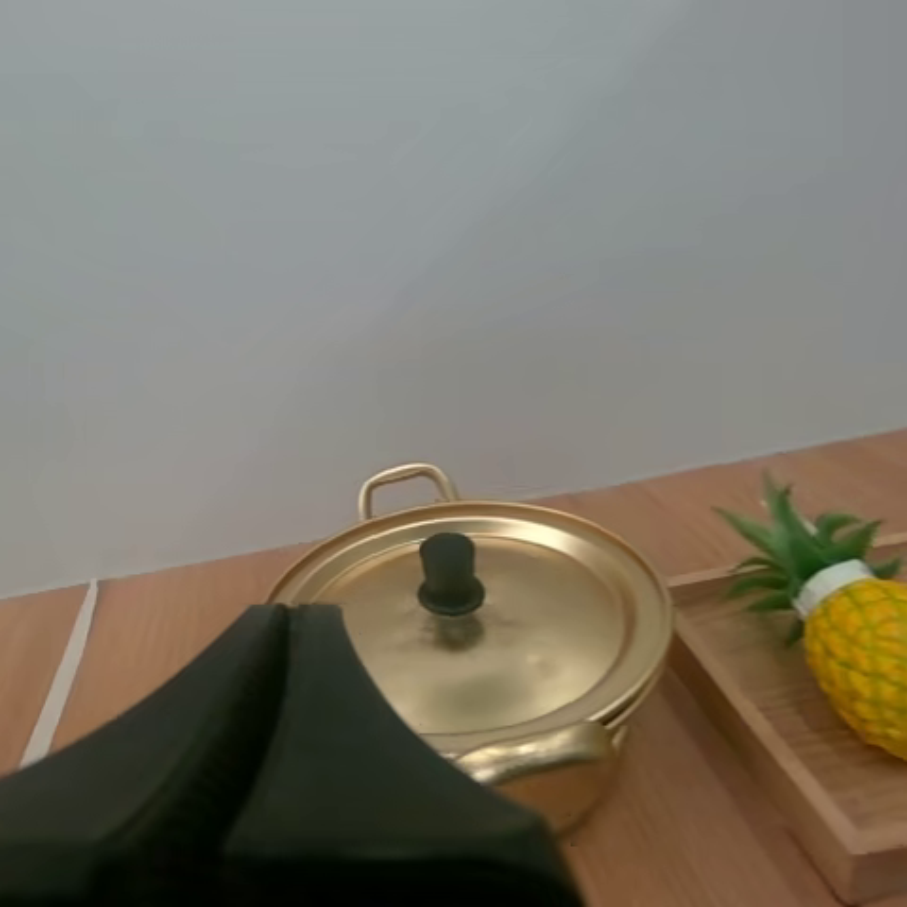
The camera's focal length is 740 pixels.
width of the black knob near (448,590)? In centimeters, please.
2.0 centimeters
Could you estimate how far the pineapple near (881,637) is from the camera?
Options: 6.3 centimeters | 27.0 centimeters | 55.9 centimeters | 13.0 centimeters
27.0 centimeters
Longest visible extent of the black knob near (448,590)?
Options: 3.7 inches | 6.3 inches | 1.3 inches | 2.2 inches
1.3 inches
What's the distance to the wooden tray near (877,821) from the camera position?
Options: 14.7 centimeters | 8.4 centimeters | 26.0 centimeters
26.0 centimeters
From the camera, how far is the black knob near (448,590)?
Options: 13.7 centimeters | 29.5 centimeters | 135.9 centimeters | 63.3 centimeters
29.5 centimeters
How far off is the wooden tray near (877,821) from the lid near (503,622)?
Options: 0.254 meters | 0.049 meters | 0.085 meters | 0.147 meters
0.147 meters
